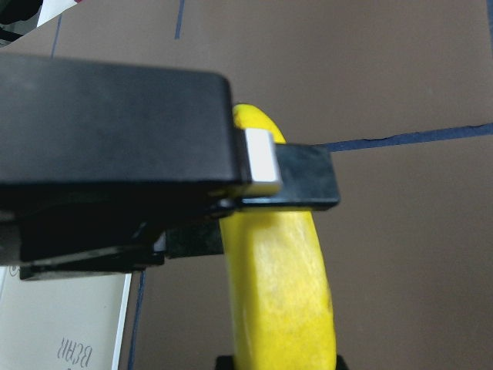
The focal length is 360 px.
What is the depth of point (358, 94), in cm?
35.8
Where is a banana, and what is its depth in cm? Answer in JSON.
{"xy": [282, 286], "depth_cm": 11.8}
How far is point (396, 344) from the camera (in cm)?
28.9
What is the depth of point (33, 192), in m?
0.06
